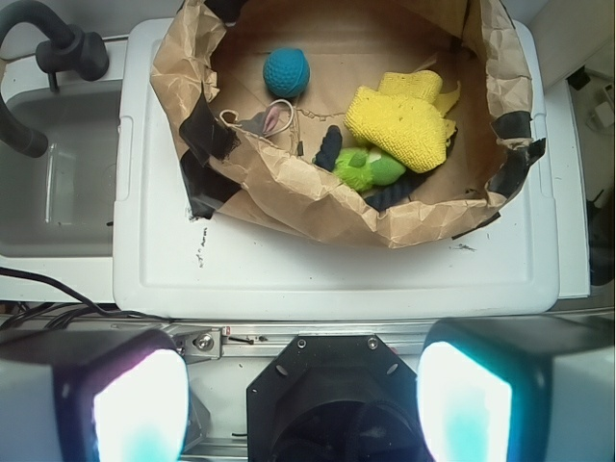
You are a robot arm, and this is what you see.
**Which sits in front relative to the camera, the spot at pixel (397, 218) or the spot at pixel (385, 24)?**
spot at pixel (397, 218)

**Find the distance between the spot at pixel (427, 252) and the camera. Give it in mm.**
294

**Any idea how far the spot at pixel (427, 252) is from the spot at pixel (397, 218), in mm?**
117

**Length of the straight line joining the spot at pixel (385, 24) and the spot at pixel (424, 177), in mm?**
156

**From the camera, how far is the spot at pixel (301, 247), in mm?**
296

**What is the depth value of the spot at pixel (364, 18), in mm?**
294

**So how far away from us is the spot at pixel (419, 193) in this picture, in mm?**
275

